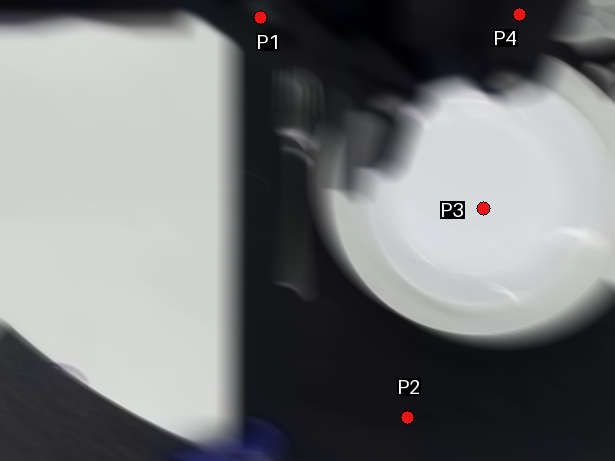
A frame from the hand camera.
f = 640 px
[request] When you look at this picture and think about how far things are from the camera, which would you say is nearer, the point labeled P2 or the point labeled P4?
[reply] the point labeled P4
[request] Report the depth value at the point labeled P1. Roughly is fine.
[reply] approximately 3 in
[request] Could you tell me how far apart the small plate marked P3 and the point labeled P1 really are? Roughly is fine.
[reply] approximately 17 in
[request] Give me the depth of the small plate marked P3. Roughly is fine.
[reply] approximately 20 in
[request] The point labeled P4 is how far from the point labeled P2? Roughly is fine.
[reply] approximately 17 in
